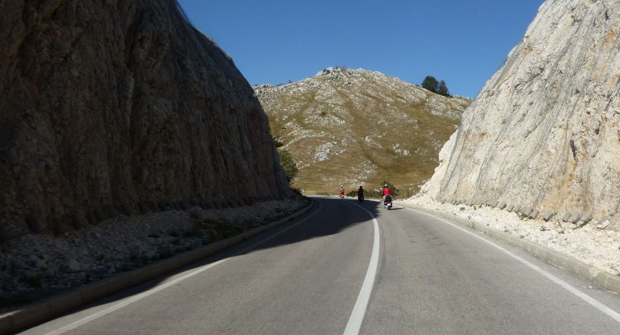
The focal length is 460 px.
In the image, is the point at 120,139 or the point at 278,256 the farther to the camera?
the point at 120,139

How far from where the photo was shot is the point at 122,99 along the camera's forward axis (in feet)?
45.9

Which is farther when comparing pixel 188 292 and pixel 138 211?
pixel 138 211

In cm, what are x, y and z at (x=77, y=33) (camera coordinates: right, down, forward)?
(-587, -340, 1202)

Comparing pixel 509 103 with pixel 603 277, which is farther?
pixel 509 103

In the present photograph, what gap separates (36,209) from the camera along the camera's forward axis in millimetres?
9467

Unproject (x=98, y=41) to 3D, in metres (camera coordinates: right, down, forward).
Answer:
(-5.82, -3.47, 13.05)

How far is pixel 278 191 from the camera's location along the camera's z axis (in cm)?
3123

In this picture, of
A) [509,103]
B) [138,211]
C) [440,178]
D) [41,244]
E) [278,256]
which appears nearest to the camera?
[41,244]

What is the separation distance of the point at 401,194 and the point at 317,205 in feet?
78.2

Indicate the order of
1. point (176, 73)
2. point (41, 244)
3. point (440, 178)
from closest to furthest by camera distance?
point (41, 244) → point (176, 73) → point (440, 178)

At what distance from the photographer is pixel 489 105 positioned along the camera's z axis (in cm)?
3264

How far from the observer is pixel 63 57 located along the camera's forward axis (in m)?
11.4

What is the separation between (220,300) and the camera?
6558 mm

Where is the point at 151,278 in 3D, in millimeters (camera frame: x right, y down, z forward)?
(-2901, 2035, 8554)

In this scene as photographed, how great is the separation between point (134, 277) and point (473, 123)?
31.2 m

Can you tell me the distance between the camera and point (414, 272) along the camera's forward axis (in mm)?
8194

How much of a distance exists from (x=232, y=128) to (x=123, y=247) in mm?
13874

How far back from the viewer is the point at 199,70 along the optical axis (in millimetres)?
21963

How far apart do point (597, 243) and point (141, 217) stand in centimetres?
1177

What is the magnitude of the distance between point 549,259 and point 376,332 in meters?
5.89

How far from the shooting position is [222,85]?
24476 mm

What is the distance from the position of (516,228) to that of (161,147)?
12.2 meters
